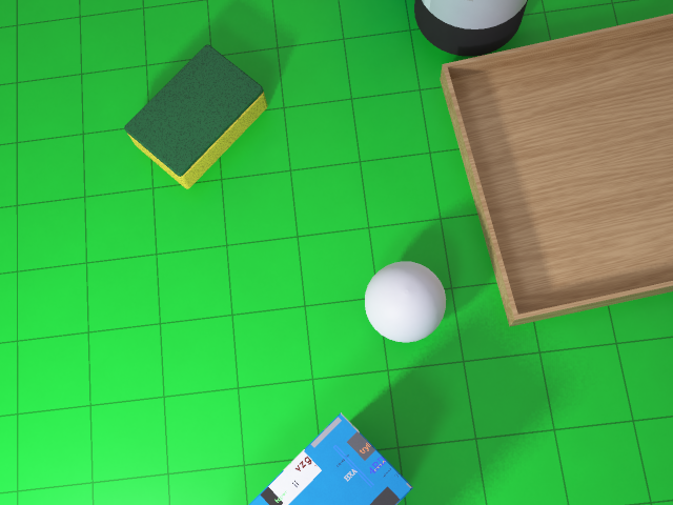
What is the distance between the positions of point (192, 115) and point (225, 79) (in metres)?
0.038

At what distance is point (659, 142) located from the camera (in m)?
0.634

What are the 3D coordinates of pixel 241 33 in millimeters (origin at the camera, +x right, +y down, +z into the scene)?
(-79, -181, 682)

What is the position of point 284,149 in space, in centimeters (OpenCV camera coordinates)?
(-4.1, -8.1, 65.0)

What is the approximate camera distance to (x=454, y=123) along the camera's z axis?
640 mm

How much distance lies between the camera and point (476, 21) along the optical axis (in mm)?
617

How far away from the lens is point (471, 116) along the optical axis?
25.50 inches

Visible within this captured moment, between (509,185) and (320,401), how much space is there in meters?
0.215

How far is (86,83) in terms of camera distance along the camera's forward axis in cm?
67.6

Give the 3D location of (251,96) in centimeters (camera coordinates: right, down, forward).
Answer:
(-6.5, -11.9, 62.9)

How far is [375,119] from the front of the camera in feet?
2.146

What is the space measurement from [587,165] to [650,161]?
47mm

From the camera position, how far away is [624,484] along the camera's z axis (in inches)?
22.34

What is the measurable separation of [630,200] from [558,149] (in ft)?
0.212

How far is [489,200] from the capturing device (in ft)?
2.057

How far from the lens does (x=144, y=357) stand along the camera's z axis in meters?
0.608
